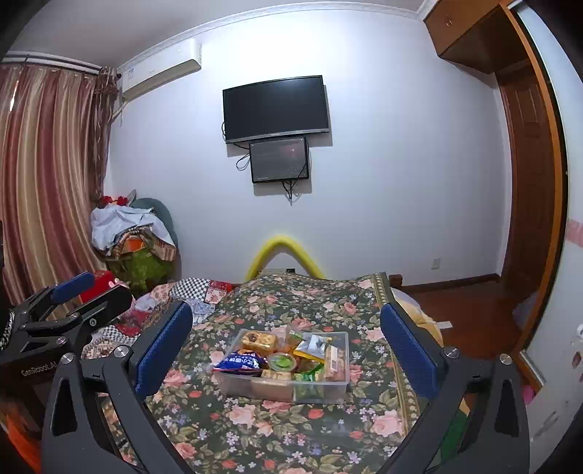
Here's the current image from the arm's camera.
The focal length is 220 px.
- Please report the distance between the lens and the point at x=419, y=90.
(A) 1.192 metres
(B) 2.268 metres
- (A)
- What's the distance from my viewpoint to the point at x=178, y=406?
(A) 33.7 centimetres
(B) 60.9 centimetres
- (A)
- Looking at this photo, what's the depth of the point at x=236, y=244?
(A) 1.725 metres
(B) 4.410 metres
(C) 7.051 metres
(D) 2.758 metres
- (A)
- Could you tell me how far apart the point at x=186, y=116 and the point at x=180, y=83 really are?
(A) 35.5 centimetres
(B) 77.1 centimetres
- (A)
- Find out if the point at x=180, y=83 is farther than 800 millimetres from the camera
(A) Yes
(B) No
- (A)
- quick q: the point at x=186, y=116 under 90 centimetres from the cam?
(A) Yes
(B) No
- (B)
